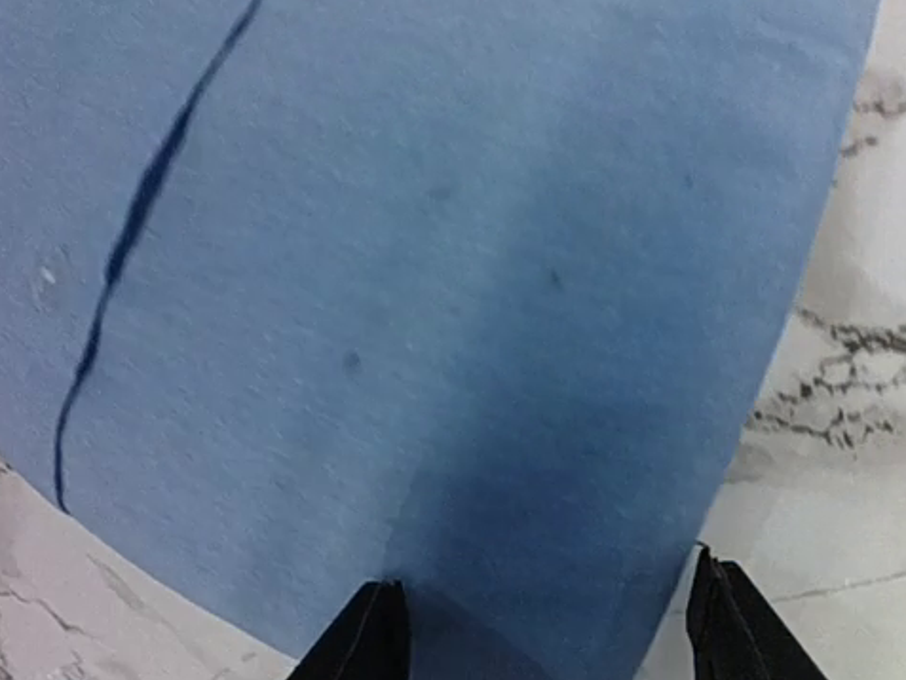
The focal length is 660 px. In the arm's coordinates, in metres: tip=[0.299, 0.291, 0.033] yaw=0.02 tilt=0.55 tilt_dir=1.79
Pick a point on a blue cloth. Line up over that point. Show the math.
Blue cloth: pixel (454, 295)
Going straight down, the gripper lands at: (538, 594)
Error right in the picture: about -0.013 m
Error up in the picture: about 0.051 m
Picture right, in the arm's axes = (cos(yaw), sin(yaw)) = (cos(0.02), sin(0.02)) = (1.000, 0.020)
Picture up, in the arm's axes = (-sin(yaw), cos(yaw)) = (-0.020, 1.000)
Move = error right * picture right + error up * picture up = -0.013 * (1.000, 0.020) + 0.051 * (-0.020, 1.000) = (-0.014, 0.051) m
New position = tip + move = (0.299, 0.291) + (-0.014, 0.051) = (0.285, 0.342) m
Length of the move = sqrt((-0.014)^2 + 0.051^2) = 0.053 m
Lined up to begin with (within 0.02 m)? 0.053 >= 0.02, so no
